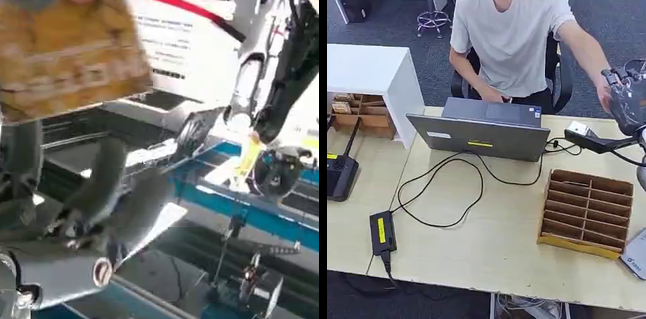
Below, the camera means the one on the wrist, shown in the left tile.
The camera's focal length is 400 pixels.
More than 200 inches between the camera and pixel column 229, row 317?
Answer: No
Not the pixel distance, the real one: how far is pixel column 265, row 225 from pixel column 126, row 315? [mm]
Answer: 2003 millimeters
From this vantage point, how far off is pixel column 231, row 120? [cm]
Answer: 180.4 centimeters
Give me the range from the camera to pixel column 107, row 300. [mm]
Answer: 2381 millimeters
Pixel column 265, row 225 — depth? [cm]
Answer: 395.6 centimeters
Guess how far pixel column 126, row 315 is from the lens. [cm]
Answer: 232.2 centimeters
